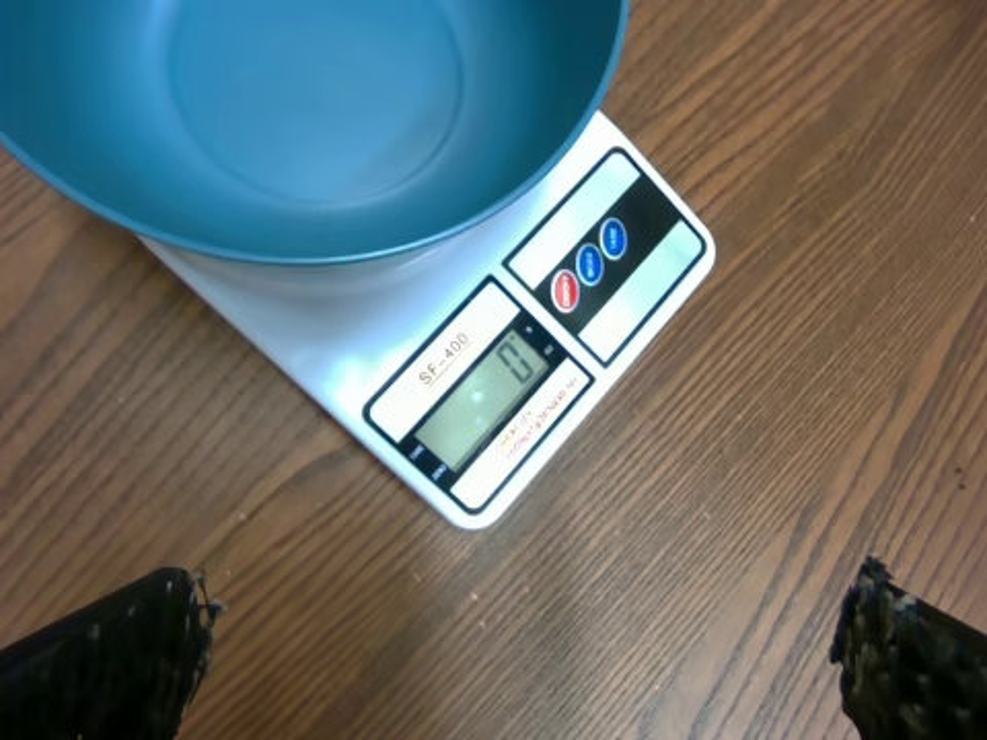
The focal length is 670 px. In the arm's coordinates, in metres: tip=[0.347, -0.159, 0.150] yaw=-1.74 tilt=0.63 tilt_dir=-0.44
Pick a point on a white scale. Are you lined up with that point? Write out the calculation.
White scale: pixel (459, 342)
Where the gripper would land if lowered vertically: (449, 525)
Offset right in the picture ≈ 0.002 m
Offset up in the picture ≈ 0.064 m
Picture right, in the arm's axes = (cos(yaw), sin(yaw)) = (cos(-1.74), sin(-1.74)) = (-0.168, -0.986)
Picture up, in the arm's axes = (-sin(yaw), cos(yaw)) = (0.986, -0.168)
Move = offset right × picture right + offset up × picture up = 0.002 × (-0.168, -0.986) + 0.064 × (0.986, -0.168) = (0.063, -0.013) m
Target = tip + move = (0.347, -0.159) + (0.063, -0.013) = (0.410, -0.172) m
Length of the move = √(0.063² + (-0.013)²) = 0.064 m
Lined up (within 0.02 m)? 0.064 ≥ 0.02, so no
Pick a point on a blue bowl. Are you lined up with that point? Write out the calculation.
Blue bowl: pixel (286, 132)
Where the gripper would land if lowered vertically: (449, 525)
Offset right in the picture ≈ -0.056 m
Offset up in the picture ≈ 0.125 m
Picture right, in the arm's axes = (cos(yaw), sin(yaw)) = (cos(-1.74), sin(-1.74)) = (-0.168, -0.986)
Picture up, in the arm's axes = (-sin(yaw), cos(yaw)) = (0.986, -0.168)
Move = offset right × picture right + offset up × picture up = -0.056 × (-0.168, -0.986) + 0.125 × (0.986, -0.168) = (0.133, 0.034) m
Target = tip + move = (0.347, -0.159) + (0.133, 0.034) = (0.480, -0.125) m
Length of the move = √(0.133² + 0.034²) = 0.137 m
Lined up (within 0.02 m)? 0.137 ≥ 0.02, so no
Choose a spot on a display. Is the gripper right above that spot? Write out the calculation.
Display: pixel (510, 371)
Where the gripper would land if lowered vertically: (449, 525)
Offset right in the picture ≈ 0.021 m
Offset up in the picture ≈ 0.054 m
Picture right, in the arm's axes = (cos(yaw), sin(yaw)) = (cos(-1.74), sin(-1.74)) = (-0.168, -0.986)
Picture up, in the arm's axes = (-sin(yaw), cos(yaw)) = (0.986, -0.168)
Move = offset right × picture right + offset up × picture up = 0.021 × (-0.168, -0.986) + 0.054 × (0.986, -0.168) = (0.050, -0.030) m
Target = tip + move = (0.347, -0.159) + (0.050, -0.030) = (0.397, -0.189) m
Length of the move = √(0.050² + (-0.030)²) = 0.058 m
Lined up (within 0.02 m)? 0.058 ≥ 0.02, so no
